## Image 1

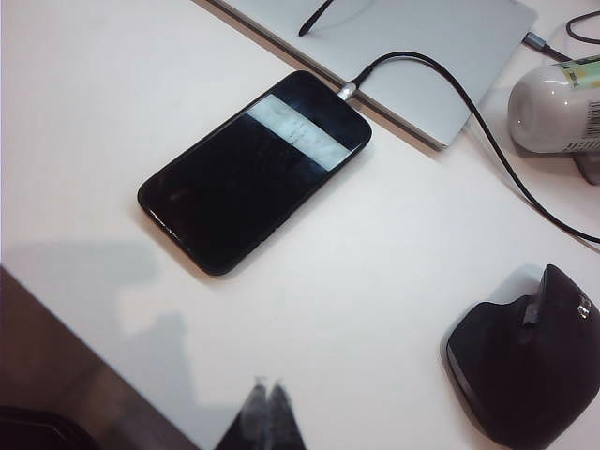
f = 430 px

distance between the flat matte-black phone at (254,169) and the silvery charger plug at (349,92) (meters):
0.102
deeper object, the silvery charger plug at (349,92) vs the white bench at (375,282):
silvery charger plug
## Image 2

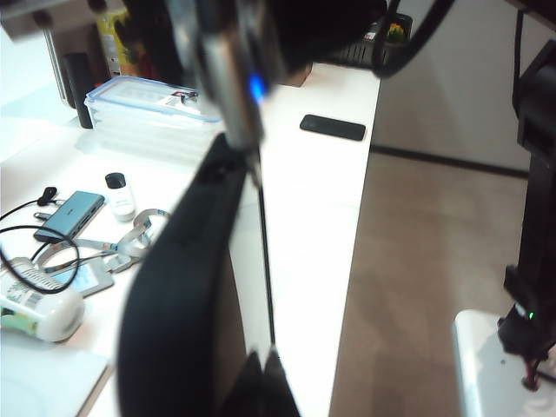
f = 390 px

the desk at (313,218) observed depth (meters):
0.733
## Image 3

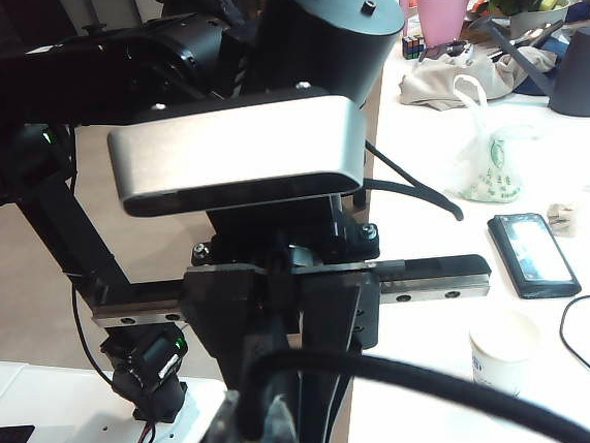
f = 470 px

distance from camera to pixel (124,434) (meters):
0.593
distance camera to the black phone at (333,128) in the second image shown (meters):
1.020
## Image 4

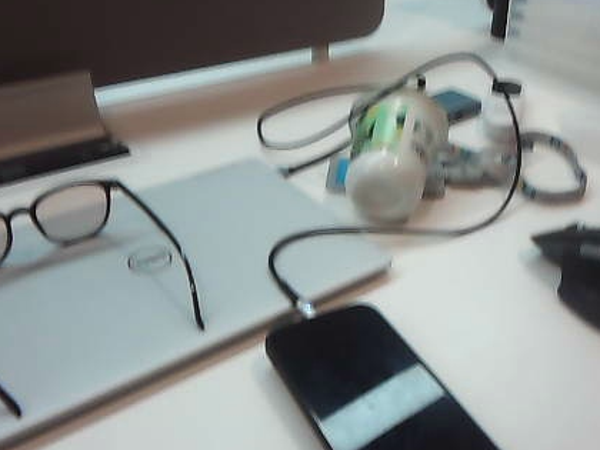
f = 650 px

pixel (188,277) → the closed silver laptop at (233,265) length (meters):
0.055
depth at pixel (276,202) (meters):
0.558
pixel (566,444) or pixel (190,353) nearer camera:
pixel (566,444)
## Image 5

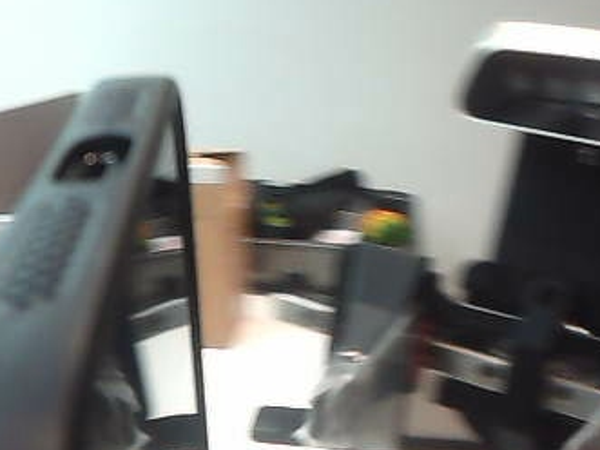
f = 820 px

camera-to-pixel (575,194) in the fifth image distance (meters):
0.272
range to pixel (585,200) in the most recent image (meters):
0.272
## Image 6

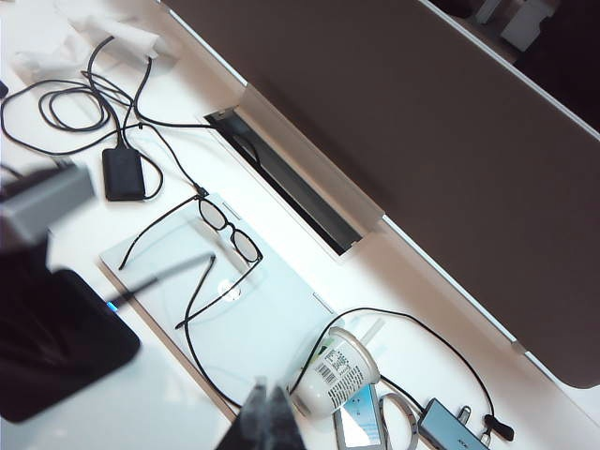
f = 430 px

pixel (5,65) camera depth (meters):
0.725
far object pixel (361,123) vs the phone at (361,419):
pixel (361,123)
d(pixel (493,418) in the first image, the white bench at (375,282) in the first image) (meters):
0.103
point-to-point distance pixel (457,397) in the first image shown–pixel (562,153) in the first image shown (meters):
0.231
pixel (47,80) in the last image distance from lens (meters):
0.736
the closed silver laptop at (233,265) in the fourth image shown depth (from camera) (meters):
0.482
